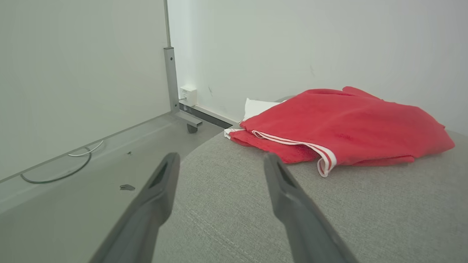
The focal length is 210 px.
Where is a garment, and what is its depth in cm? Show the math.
Location: (345, 126)
Edge pixels: (242, 144), (431, 116)
Span in pixels = sqrt((431 - 242)^2 + (144 - 116)^2) = 191 px
Physical span: about 27.3 cm
Depth = focal length * physical span / span in pixels = 210 * 27.3 / 191 = 30.0 cm
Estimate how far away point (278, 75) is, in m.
0.788
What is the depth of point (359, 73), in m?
0.622
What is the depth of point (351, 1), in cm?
56.8
